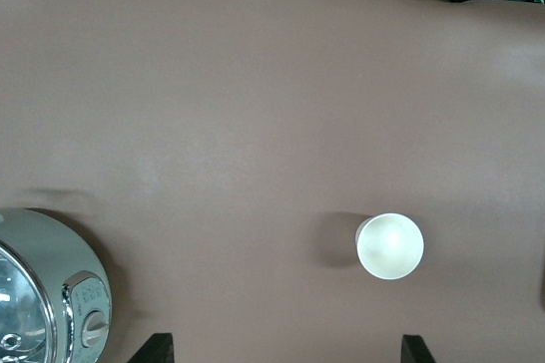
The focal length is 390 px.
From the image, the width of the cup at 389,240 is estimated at 0.075 m.
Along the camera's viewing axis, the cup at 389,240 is 0.473 m out.
